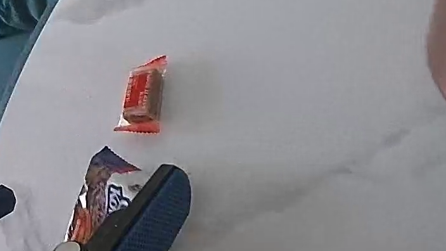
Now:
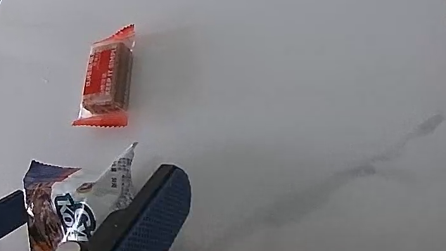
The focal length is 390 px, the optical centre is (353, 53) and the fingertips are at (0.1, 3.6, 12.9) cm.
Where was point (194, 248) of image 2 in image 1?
[202, 229]
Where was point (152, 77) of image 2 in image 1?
[181, 97]
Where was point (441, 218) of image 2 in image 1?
[404, 212]
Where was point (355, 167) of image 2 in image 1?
[335, 168]
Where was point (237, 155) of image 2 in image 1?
[242, 158]
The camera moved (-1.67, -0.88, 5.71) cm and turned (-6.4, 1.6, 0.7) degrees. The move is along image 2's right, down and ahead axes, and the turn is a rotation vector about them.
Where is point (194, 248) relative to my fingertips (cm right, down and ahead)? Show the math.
In image 1: (202, 229)
Lens distortion: large, but it mostly cancels out here
With the camera's turn undone = (202, 229) rotated by (6.4, -1.6, -0.7) degrees = (198, 182)
Disparity in y = 182 - 248 = -66 px
Pixels from centre = 182 - 53 = 129 px
Depth = (focal length × move down - pixels from centre × move ahead) / disparity = (390 × (-0.88) - 129 × 5.71) / (-66) = (-343.2 - 736.59) / (-66) = -1079.79 / (-66) = 16.4 cm
Right of the camera ≈ -7.9 cm
Down from the camera ≈ 9.6 cm
From the fingertips = (right, down, depth) - fingertips = (-7.9, 9.6, 16.4) - (0.1, 3.6, 12.9) = (-8.0, 6.0, 3.5) cm
Between the fingers? no
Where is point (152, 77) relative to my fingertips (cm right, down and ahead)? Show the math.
In image 1: (181, 97)
Lens distortion: too large to triangulate
Depth ≈ 20.0 cm
Right of the camera ≈ -11.4 cm
Down from the camera ≈ 1.4 cm
From the fingertips = (right, down, depth) - fingertips = (-11.4, 1.4, 20.0) - (0.1, 3.6, 12.9) = (-11.5, -2.2, 7.1) cm
Between the fingers? no
